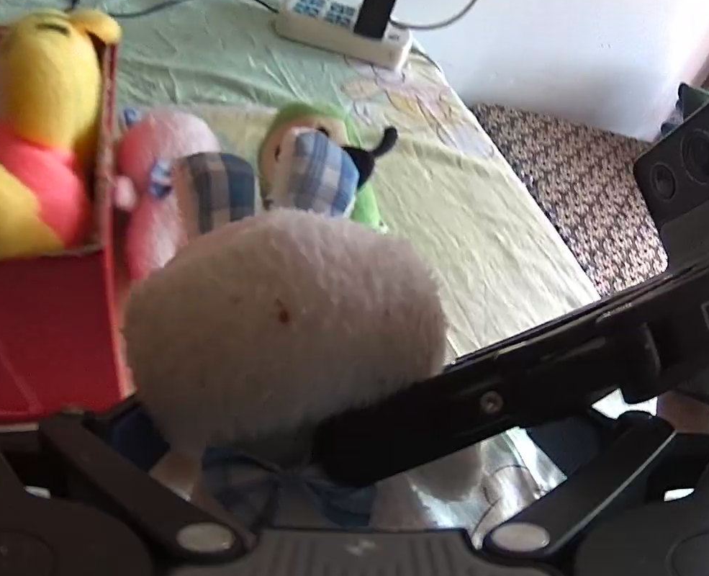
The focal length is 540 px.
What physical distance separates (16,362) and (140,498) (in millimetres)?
176

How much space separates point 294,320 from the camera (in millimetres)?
107

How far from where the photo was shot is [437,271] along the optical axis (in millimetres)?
411

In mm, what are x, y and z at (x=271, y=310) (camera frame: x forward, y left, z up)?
(106, 16, -5)

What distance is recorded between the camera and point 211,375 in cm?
10.6

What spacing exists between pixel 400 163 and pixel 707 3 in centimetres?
101.9

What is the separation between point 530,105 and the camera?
1013 mm

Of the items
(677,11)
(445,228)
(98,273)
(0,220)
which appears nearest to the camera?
(0,220)

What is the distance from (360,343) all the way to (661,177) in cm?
15.5

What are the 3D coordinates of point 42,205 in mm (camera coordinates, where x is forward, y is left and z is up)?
(167, 112, 28)

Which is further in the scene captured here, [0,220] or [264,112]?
[264,112]

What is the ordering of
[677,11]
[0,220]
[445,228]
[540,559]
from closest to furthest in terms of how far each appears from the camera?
[540,559], [0,220], [445,228], [677,11]

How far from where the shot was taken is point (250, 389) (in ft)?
0.353

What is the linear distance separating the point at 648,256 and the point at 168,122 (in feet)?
2.452

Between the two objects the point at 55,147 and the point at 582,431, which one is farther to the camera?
the point at 55,147

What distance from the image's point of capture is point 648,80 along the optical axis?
1054 millimetres

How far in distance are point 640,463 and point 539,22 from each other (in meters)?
0.972

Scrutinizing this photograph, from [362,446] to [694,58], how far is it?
137.5 centimetres

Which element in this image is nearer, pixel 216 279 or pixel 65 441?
pixel 65 441

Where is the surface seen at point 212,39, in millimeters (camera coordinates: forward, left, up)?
(552, 164, 281)

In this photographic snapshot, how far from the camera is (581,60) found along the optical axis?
3.122 ft

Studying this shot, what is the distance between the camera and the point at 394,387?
117 mm

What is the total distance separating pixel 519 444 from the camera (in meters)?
0.322
